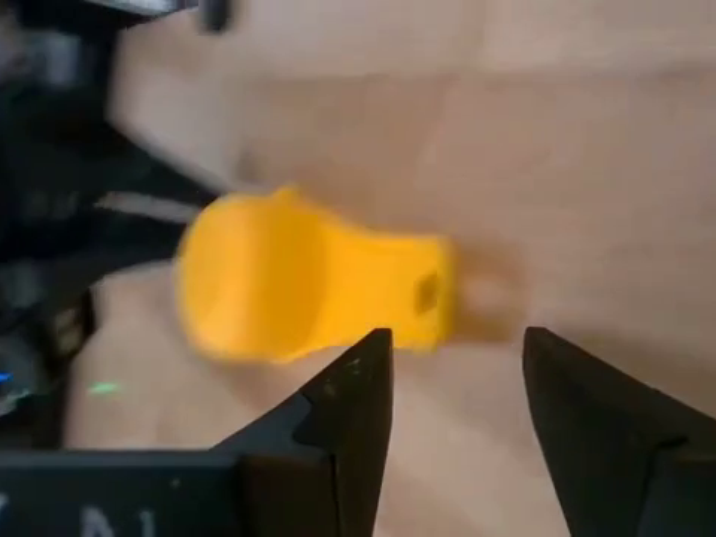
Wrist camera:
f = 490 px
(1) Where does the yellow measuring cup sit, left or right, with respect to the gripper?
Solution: left
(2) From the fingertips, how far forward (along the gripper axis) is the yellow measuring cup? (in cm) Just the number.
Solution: 4.9
